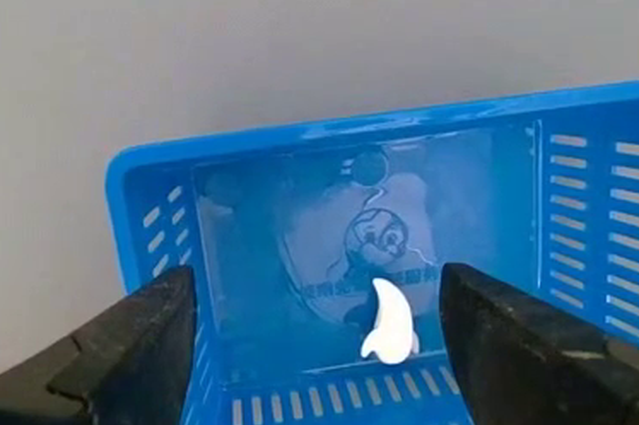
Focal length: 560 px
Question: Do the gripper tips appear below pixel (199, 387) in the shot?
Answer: No.

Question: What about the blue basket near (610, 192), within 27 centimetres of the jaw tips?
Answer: Yes.

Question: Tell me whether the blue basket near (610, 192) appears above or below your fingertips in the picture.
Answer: Above.

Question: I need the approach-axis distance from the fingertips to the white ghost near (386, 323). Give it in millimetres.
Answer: 76 millimetres.

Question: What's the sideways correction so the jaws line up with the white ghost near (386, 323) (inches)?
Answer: Right 1.4 inches.

